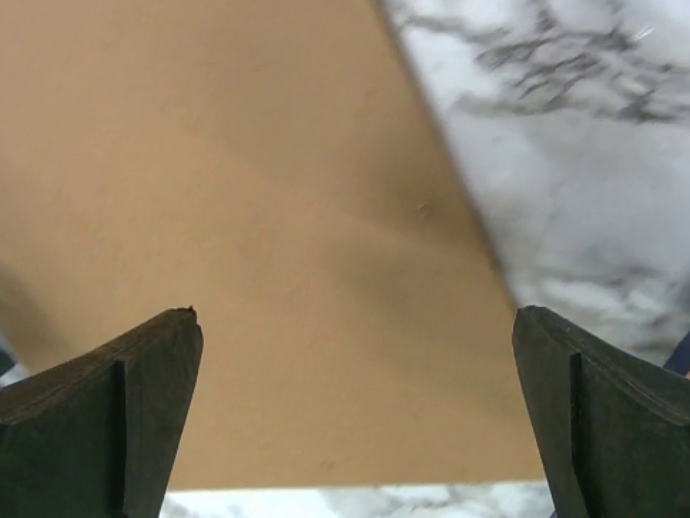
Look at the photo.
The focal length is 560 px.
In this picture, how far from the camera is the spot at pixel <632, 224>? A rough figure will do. 0.15 metres
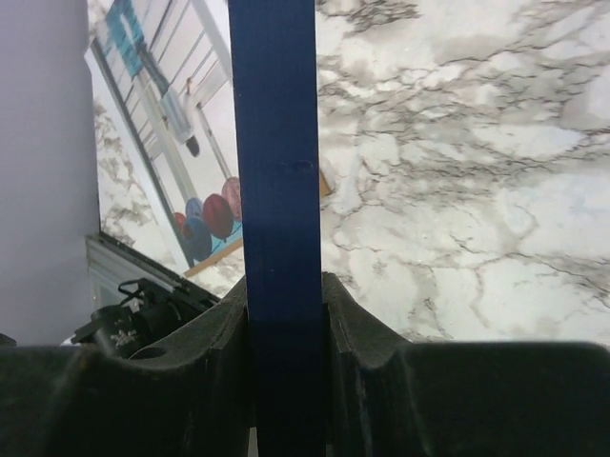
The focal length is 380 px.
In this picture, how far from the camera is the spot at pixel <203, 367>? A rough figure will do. 0.06 metres
